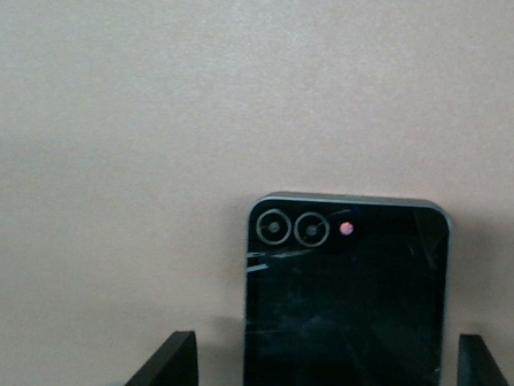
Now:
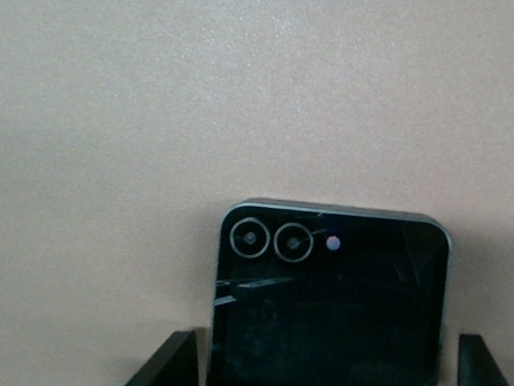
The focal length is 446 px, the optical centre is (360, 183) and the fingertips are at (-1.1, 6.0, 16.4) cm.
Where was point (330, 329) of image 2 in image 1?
[347, 304]
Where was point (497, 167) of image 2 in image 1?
[492, 154]
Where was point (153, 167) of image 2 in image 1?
[186, 168]
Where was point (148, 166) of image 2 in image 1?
[182, 168]
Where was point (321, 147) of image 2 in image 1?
[333, 144]
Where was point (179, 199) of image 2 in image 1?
[211, 195]
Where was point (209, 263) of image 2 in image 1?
[239, 251]
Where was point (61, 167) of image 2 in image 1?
[107, 172]
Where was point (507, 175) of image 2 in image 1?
[501, 161]
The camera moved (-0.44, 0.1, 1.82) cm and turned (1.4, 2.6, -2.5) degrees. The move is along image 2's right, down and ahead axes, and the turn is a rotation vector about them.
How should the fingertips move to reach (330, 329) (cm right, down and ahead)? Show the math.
Same point in image 1: (347, 304)
Lens distortion: small
With the camera's turn undone = (347, 304) rotated by (-1.4, -2.6, 2.5) degrees = (321, 315)
Shift in y = 315 − 329 = -14 px
Pixels from centre = 315 − 183 = 132 px
Depth = (focal length × move down − pixels from centre × move ahead) / shift = (446 × 0.1 − 132 × 1.82) / (-14) = (44.6 − 240.24) / (-14) = -195.64 / (-14) = 14.0 cm
Right of the camera = (x − centre x) × depth / focal length = (330 − 360) × 14.0 / 446 = -0.9 cm
Down from the camera = (y − centre y) × depth / focal length = (329 − 183) × 14.0 / 446 = 4.6 cm
Offset = (right, down, depth) − fingertips = (-0.9, 4.6, 14.0) − (-1.1, 6.0, 16.4) = (0.2, -1.4, -2.4) cm
Between the fingers? maybe
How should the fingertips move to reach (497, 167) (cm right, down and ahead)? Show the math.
Same point in image 1: (492, 154)
Lens distortion: small
With the camera's turn undone = (492, 154) rotated by (-1.4, -2.6, 2.5) degrees = (471, 170)
Shift in x = 471 − 497 = -26 px
Pixels from centre = 471 − 360 = 111 px
Depth = (focal length × move right − pixels from centre × move ahead) / shift = (446 × (-0.44) − 111 × 1.82) / (-26) = (-196.24 − 202.02) / (-26) = -398.26 / (-26) = 15.3 cm
Right of the camera = (x − centre x) × depth / focal length = (497 − 360) × 15.3 / 446 = 4.7 cm
Down from the camera = (y − centre y) × depth / focal length = (167 − 183) × 15.3 / 446 = -0.5 cm
Offset = (right, down, depth) − fingertips = (4.7, -0.5, 15.3) − (-1.1, 6.0, 16.4) = (5.8, -6.5, -1.1) cm
Between the fingers? no
